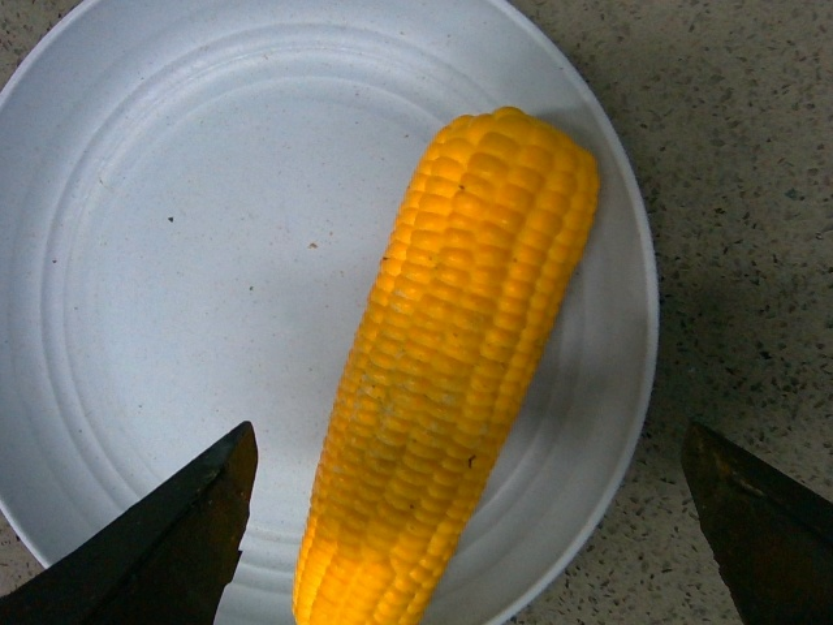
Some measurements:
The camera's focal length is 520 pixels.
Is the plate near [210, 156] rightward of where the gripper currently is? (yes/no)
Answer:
No.
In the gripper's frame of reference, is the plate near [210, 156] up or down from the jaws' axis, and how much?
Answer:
Up by 2.9 cm.
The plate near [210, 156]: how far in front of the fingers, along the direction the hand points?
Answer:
About 10.4 cm.
